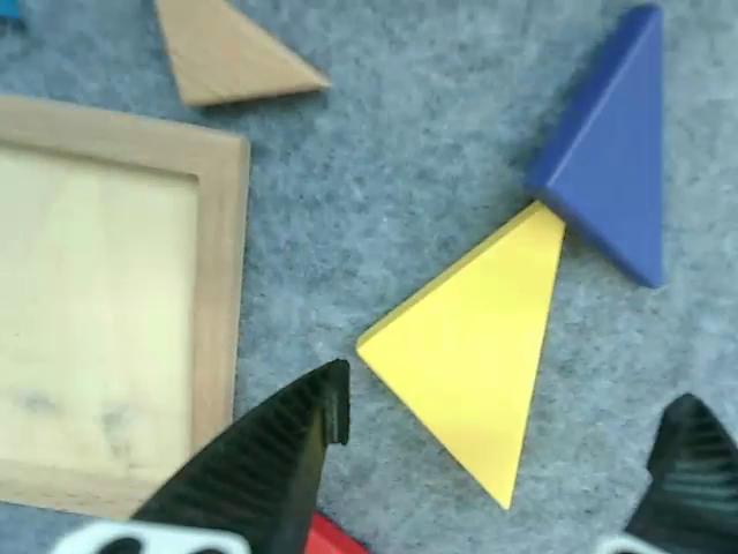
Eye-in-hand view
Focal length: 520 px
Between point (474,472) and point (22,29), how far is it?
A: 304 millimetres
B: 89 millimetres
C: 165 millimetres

C

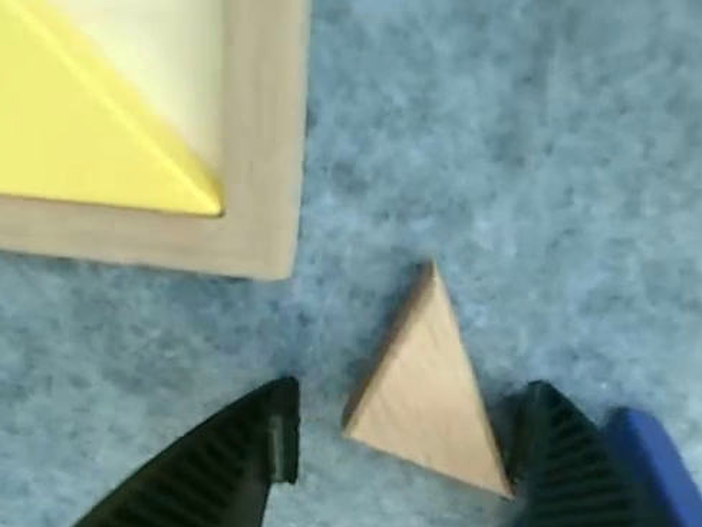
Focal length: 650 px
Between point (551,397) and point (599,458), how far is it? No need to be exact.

14 millimetres

